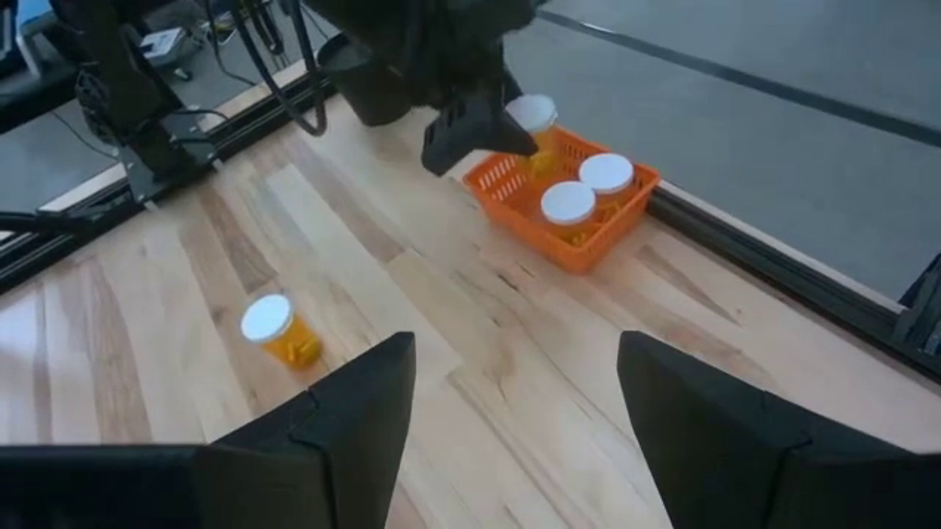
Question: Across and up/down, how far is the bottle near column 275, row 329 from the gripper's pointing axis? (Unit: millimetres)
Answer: Move the gripper 173 mm to the left and 131 mm down.

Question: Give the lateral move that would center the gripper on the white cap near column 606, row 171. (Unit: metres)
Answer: Just about 0.105 m to the right.

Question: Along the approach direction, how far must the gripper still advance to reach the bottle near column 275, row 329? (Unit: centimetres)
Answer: Around 25.4 cm to go.

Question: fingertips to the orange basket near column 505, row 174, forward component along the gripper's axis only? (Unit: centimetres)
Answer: I'd say 39.7 cm.

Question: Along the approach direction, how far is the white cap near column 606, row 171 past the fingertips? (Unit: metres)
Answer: 0.320 m more.

